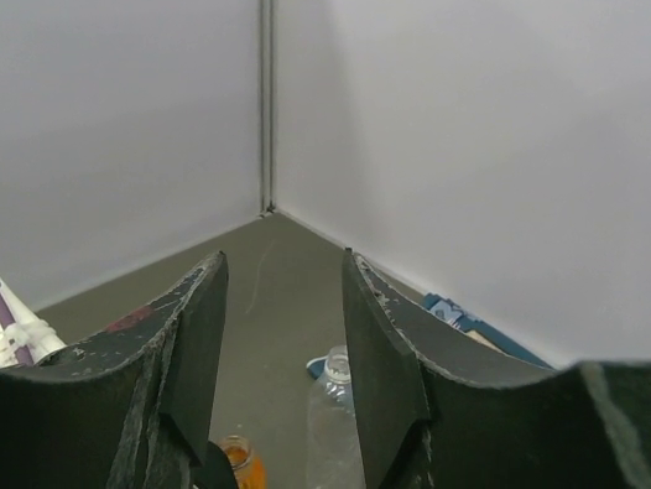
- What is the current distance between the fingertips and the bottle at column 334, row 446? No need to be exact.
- 42 centimeters
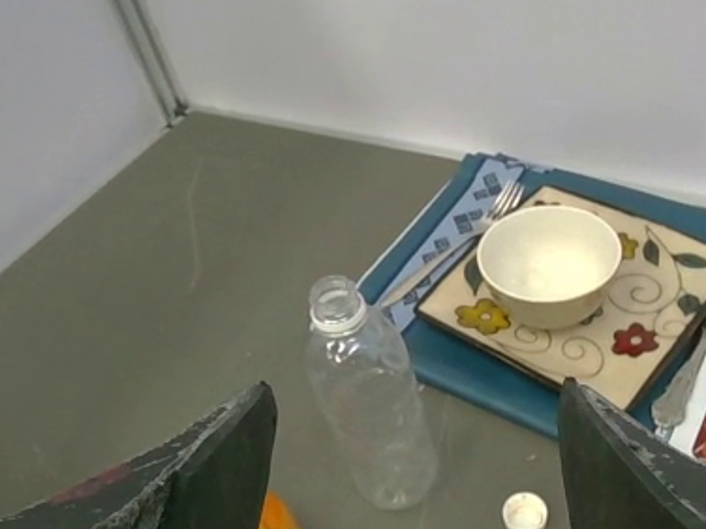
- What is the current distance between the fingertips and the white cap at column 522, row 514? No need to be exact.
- 40 centimeters
